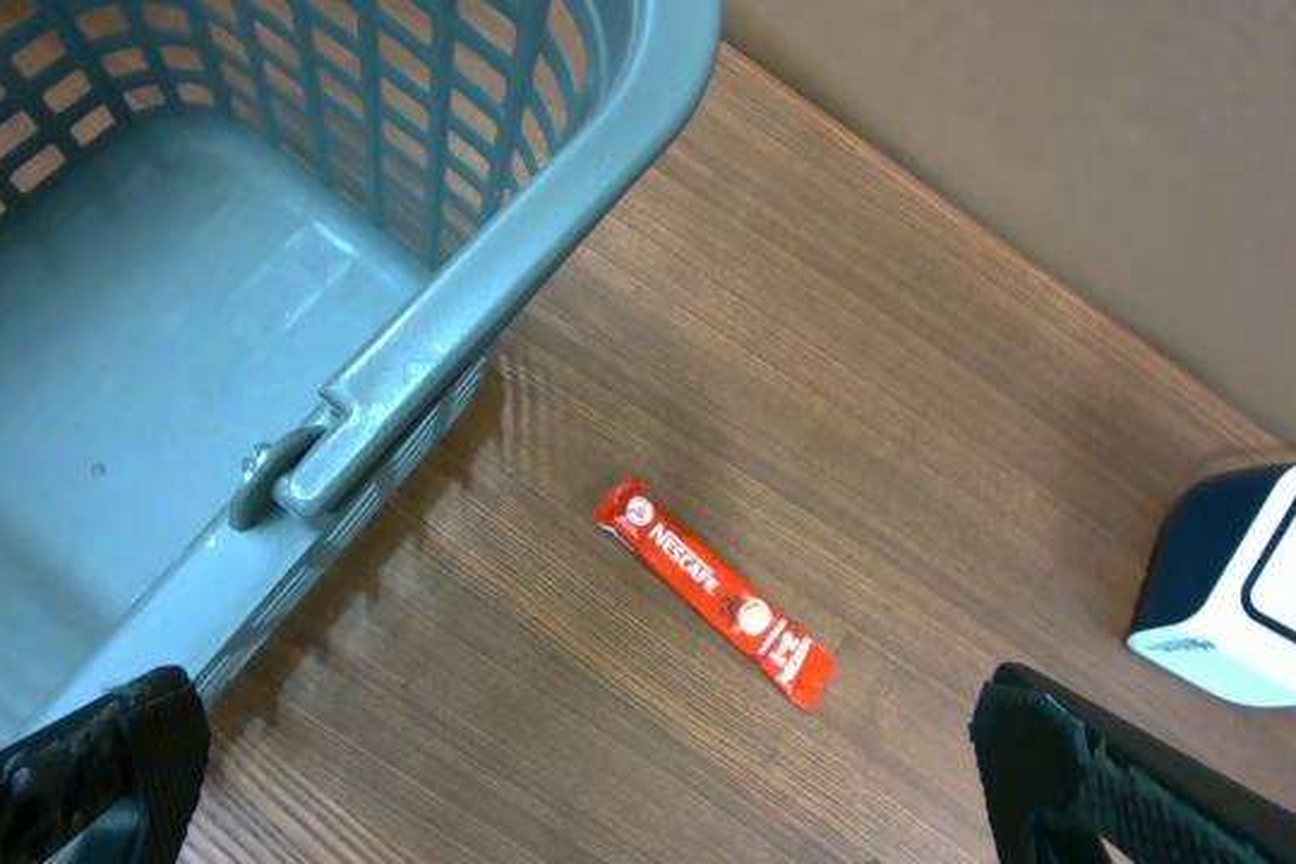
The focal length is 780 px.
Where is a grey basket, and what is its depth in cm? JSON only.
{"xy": [152, 286], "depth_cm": 40.4}
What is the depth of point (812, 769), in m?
0.413
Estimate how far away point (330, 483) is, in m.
0.129
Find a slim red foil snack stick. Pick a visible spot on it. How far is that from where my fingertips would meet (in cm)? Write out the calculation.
Where the fingertips would meet: at (585, 709), depth ≈ 9.5 cm
Slim red foil snack stick: at (793, 658), depth ≈ 42.1 cm
Ahead = object depth − fingertip depth = 42.1 − 9.5 = 32.6 cm
Right of the fingertips ≈ 10.9 cm
Down from the fingertips ≈ 8.8 cm
Straight-line distance = √(ahead² + right² + down²) = √(32.6² + 10.9² + 8.8²) = 35.5 cm
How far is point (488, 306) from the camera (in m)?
0.142
